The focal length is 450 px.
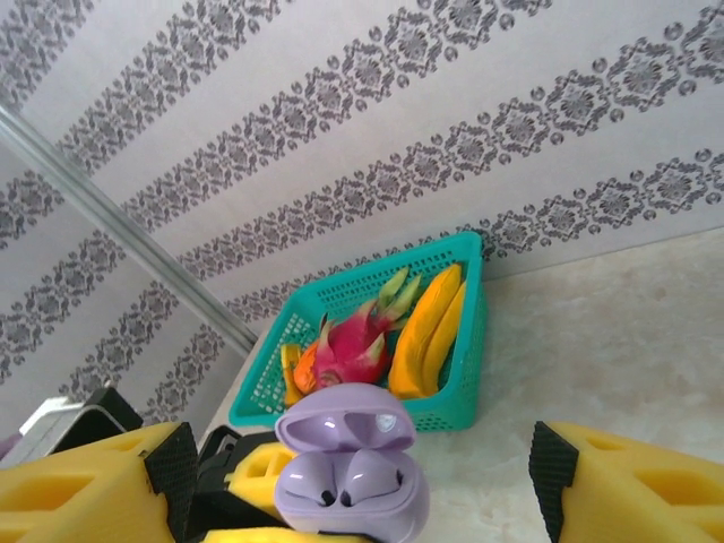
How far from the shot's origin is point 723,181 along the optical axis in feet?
1.51

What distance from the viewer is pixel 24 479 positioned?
0.07 m

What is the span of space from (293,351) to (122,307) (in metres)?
0.36

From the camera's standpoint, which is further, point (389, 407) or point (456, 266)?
point (456, 266)

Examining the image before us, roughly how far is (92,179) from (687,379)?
90.4 cm

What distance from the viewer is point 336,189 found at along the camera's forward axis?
2.065 ft

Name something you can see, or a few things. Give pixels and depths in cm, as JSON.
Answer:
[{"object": "case", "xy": [353, 498], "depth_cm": 13.1}]

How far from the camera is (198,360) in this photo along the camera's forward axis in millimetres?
901

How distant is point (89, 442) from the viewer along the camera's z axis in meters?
0.15

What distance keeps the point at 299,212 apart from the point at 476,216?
26.6 cm

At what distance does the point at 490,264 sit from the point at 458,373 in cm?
25.6

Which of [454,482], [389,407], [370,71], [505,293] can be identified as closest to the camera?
[389,407]

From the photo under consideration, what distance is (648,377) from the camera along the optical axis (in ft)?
1.38

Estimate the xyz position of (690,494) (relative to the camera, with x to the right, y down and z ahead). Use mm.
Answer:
(51, 34, 69)

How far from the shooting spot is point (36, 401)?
0.67 meters

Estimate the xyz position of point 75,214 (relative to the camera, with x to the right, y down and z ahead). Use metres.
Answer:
(-0.505, -0.109, 0.775)

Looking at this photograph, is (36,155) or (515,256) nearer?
(515,256)

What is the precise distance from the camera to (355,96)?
523mm
